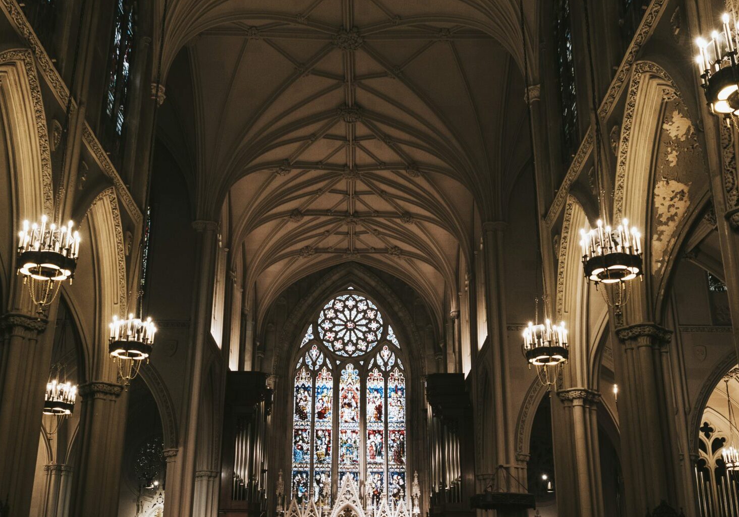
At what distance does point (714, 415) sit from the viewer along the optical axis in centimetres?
2442

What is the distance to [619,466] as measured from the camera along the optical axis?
99.2 ft

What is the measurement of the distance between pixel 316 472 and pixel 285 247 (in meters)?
9.57

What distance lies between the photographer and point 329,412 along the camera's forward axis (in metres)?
38.8

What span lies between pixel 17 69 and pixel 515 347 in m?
15.1

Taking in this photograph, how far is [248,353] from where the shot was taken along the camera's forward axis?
35.5 metres

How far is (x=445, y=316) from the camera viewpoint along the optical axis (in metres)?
37.4

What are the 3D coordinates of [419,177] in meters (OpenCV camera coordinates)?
(1.67, -2.69, 30.47)

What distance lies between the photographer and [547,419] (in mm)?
31482

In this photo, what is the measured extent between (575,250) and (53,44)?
9.94m

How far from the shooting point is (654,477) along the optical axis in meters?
12.3

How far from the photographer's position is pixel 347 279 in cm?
3990

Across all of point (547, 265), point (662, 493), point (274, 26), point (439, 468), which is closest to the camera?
point (662, 493)

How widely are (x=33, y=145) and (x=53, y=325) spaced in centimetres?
269

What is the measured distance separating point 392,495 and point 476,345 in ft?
36.9

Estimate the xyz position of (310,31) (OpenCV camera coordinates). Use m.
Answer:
(-1.57, -6.01, 24.10)

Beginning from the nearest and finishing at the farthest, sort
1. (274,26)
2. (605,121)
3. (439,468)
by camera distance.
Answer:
(605,121) < (274,26) < (439,468)

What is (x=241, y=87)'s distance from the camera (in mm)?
25737

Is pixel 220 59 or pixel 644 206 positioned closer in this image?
pixel 644 206

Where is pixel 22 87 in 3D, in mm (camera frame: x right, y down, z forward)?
(-4996, -2472, 13005)

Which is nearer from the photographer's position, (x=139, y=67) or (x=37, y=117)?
(x=37, y=117)

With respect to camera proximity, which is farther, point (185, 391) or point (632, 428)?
point (185, 391)

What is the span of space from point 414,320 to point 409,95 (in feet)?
49.7
